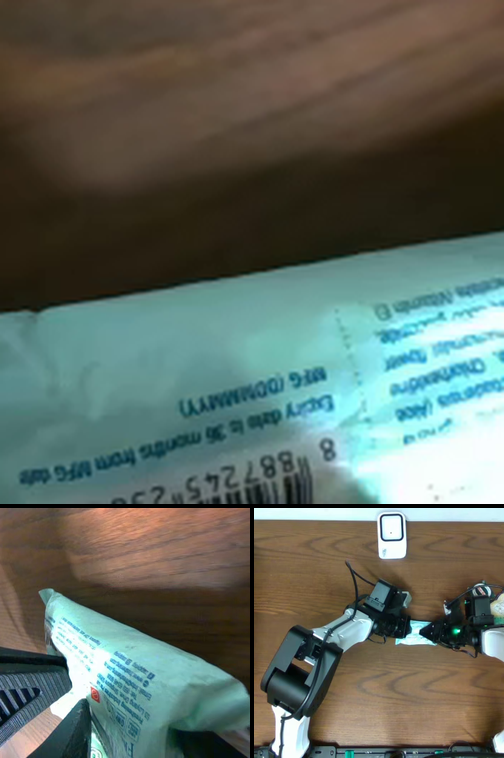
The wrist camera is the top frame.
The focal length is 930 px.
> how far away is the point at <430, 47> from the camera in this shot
11.3 cm
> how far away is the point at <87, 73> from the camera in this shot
9.4 cm
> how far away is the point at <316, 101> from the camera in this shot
10.6 cm
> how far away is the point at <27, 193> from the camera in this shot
9.3 cm
